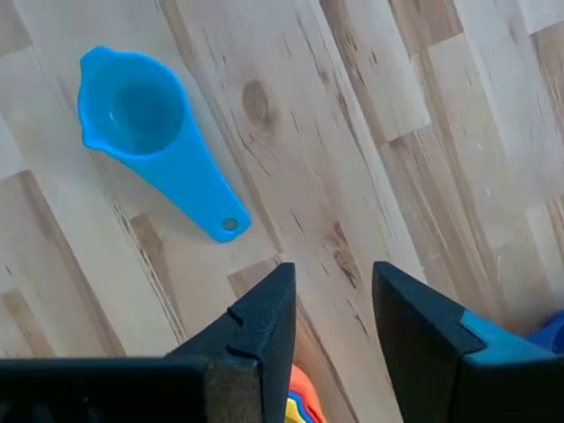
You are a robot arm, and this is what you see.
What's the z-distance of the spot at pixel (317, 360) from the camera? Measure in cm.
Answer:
approx. 28.2cm
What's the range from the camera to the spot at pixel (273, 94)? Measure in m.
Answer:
approx. 0.260m
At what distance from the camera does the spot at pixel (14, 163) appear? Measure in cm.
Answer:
approx. 26.0cm
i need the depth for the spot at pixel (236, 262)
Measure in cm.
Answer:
approx. 27.1cm
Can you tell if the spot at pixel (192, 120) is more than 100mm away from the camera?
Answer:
yep
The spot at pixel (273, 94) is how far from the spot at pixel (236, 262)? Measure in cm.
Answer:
approx. 11.9cm
